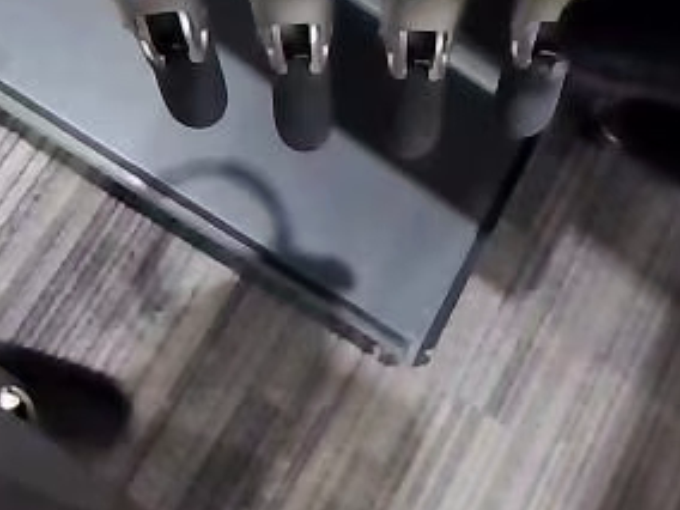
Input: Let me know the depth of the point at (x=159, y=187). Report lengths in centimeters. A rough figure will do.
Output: About 45 cm.
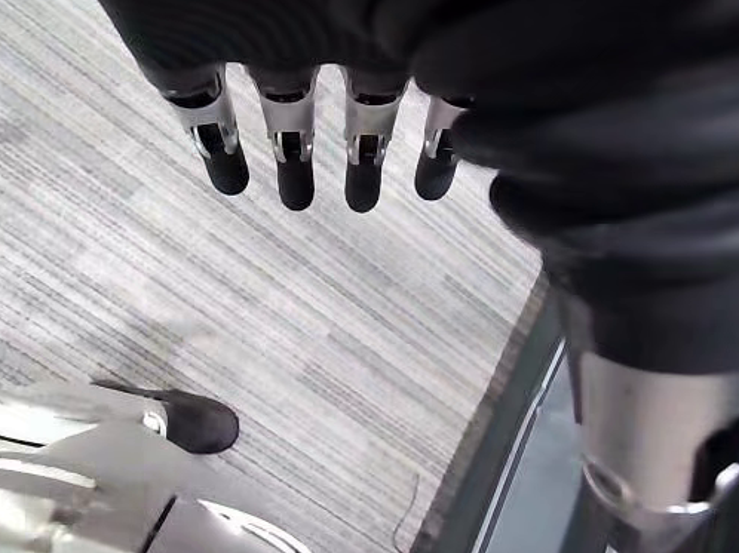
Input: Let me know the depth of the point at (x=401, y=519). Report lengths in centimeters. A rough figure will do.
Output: About 59 cm.
